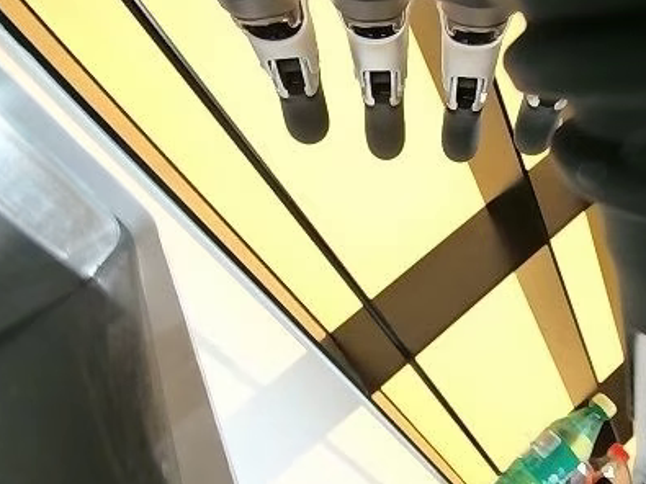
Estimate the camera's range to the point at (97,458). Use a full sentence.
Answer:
Along the camera's viewing axis, the point at (97,458) is 20.4 centimeters out.
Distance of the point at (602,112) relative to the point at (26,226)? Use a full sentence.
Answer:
The estimated distance from the point at (602,112) to the point at (26,226) is 29.8 centimeters.
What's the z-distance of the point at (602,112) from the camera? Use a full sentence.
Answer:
The distance from the camera to the point at (602,112) is 5.9 centimeters.
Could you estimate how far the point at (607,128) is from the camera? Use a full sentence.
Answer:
The distance between the lens and the point at (607,128) is 6.0 centimeters.
